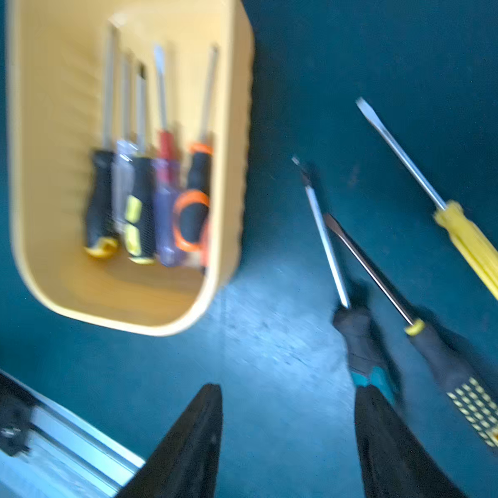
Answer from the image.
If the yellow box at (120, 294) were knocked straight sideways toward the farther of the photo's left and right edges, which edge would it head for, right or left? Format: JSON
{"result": "right"}
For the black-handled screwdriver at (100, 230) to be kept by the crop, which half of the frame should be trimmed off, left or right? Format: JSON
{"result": "right"}
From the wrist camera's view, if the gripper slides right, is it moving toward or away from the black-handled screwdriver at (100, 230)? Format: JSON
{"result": "away from"}
